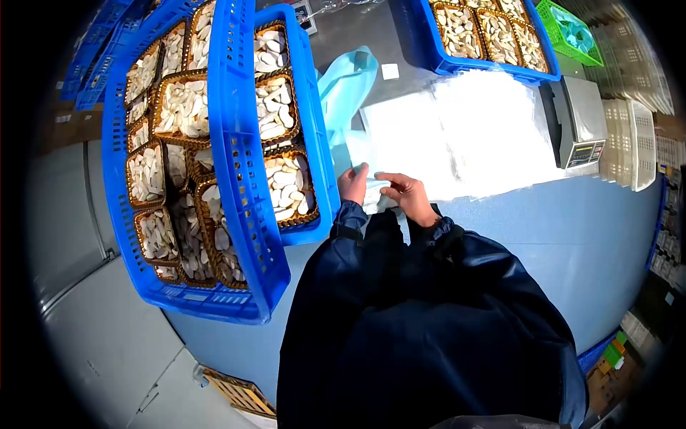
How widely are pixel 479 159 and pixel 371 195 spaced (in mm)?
301

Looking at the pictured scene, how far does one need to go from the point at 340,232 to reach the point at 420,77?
0.439 m

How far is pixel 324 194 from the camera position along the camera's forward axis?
298 millimetres

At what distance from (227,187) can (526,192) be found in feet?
5.146

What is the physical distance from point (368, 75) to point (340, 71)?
70mm

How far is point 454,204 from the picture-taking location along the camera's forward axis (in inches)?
50.86

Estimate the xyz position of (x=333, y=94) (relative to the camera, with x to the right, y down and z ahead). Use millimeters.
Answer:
(-65, -303, 497)

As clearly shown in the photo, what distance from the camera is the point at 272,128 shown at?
0.974ft

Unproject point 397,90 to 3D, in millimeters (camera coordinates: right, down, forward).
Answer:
(99, -318, 494)

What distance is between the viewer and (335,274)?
0.336m

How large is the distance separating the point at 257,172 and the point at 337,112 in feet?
1.018

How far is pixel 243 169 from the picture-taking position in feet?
0.817

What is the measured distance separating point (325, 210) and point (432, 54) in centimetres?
50.2

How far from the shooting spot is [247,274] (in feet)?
0.729

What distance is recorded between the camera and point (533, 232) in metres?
1.285

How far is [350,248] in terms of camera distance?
1.251ft

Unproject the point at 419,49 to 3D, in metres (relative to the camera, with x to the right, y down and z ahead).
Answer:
(0.158, -0.435, 0.445)

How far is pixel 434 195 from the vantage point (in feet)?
1.740
